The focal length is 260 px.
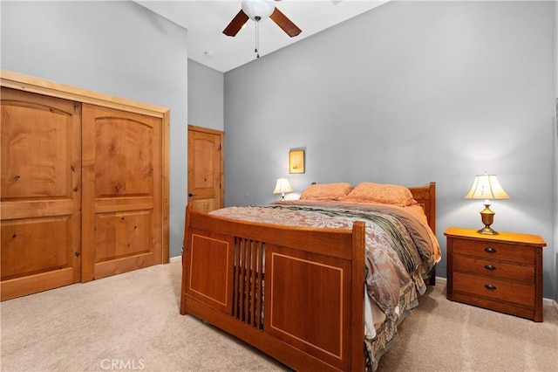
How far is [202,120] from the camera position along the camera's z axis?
15.9 feet

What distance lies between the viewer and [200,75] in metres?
4.81

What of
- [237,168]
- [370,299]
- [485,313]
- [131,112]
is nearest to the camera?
[370,299]

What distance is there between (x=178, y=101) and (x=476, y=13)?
144 inches

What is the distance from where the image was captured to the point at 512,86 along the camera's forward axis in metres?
2.50

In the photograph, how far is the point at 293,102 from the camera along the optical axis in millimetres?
4223

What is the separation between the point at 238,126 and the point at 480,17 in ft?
12.2

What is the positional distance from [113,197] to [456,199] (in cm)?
386

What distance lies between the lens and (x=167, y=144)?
358cm

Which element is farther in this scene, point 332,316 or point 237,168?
point 237,168

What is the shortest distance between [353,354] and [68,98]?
11.2 feet

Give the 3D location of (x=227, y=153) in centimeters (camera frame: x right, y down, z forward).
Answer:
(-103, -65, 521)

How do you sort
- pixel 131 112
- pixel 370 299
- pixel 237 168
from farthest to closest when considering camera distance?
pixel 237 168, pixel 131 112, pixel 370 299

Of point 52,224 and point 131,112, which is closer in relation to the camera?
point 52,224

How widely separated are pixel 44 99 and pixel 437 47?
416cm

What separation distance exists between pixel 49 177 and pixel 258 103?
315 cm

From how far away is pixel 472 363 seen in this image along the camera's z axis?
1.54 m

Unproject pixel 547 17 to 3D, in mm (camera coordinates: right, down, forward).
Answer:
(2413, -1506, 2355)

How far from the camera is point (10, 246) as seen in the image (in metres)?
2.44

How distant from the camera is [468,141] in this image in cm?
271

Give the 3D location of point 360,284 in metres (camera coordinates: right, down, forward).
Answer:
(0.37, 0.44, 1.18)

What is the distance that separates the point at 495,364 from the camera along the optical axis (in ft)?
5.03

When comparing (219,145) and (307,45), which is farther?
(219,145)
